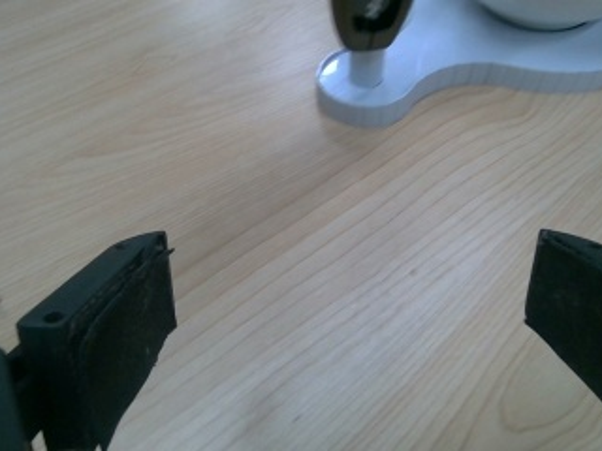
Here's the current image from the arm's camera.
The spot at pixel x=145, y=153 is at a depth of 234 millimeters.
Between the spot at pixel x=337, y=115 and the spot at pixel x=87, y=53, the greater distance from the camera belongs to the spot at pixel x=87, y=53.
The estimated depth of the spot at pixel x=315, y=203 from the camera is 209 millimeters.
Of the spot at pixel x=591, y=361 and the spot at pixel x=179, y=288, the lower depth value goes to the spot at pixel x=591, y=361.
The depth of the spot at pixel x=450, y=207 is 203 millimeters.
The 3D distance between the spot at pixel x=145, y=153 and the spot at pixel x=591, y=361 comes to 224 millimeters.
